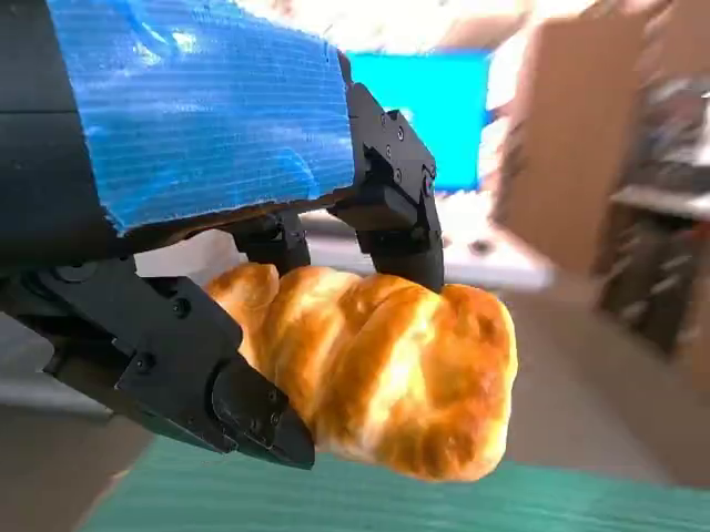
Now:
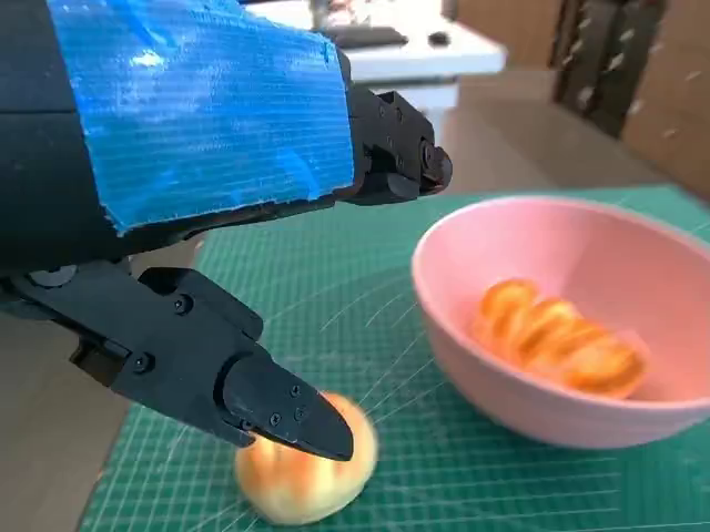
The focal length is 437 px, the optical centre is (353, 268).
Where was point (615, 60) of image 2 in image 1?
[660, 284]
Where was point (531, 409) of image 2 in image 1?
out of view
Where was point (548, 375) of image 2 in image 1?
out of view
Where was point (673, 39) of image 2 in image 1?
out of view
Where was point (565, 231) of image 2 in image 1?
out of view
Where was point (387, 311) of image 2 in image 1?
out of view
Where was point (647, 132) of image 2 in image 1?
[706, 363]
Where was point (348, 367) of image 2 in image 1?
out of view
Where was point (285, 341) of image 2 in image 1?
out of view
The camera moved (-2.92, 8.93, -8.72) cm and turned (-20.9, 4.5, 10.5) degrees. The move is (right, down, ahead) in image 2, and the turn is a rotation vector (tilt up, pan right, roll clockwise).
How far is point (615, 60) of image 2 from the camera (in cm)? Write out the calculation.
In image 1: (660, 284)
Lens distortion: small
Without the rotation = (660, 284) rotated by (20.9, -4.5, -10.5) degrees = (615, 67)
Disparity in y = 67 − 60 = 7 px, too small to triangulate
Estimated depth ≈ 245.2 cm
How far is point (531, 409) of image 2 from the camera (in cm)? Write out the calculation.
In image 1: out of view, so can't triangulate
Estimated depth ≈ 20.7 cm
